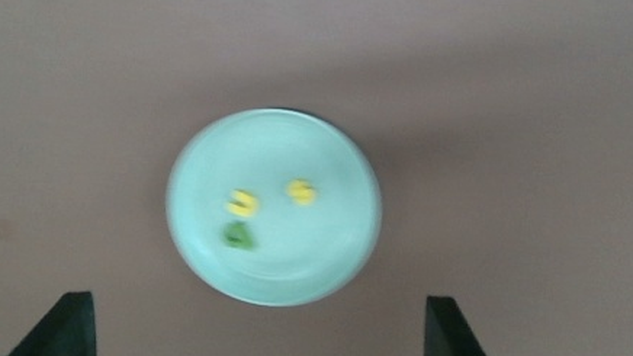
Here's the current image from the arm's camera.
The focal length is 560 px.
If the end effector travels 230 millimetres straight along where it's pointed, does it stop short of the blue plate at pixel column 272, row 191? yep
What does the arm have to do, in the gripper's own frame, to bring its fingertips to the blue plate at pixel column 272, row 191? left: 16 millimetres, down: 71 millimetres and forward: 391 millimetres
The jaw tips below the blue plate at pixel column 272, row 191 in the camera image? yep
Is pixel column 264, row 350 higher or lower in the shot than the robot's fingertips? lower
